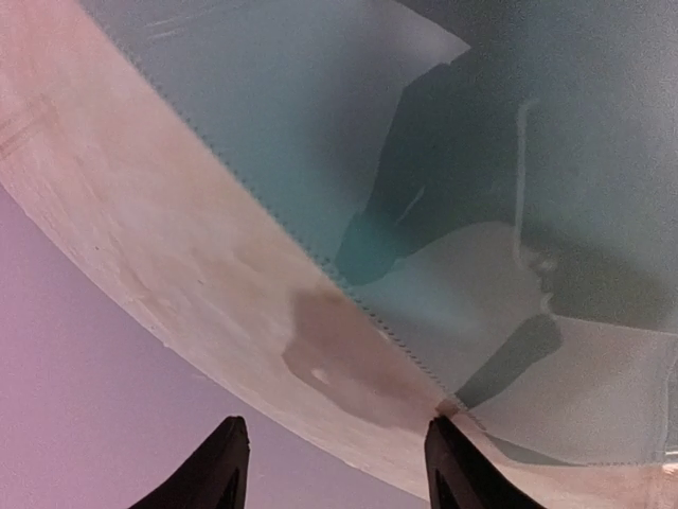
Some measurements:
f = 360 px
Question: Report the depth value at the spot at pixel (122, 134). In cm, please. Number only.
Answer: 6.8

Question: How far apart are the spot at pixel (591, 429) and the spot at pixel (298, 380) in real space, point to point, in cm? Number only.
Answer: 9.4

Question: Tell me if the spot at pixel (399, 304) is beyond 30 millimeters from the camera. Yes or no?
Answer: yes

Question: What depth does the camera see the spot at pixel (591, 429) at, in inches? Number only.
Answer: 2.5

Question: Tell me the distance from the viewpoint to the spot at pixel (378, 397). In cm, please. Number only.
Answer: 10.0

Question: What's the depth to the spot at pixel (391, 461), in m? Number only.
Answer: 0.155

